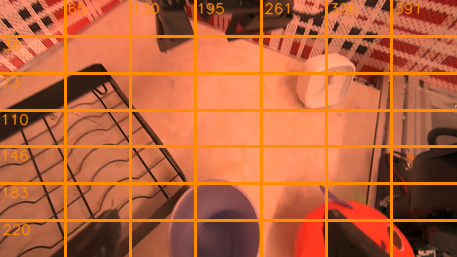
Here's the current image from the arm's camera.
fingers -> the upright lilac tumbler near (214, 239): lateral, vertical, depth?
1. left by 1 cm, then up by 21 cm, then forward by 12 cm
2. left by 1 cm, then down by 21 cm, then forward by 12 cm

2

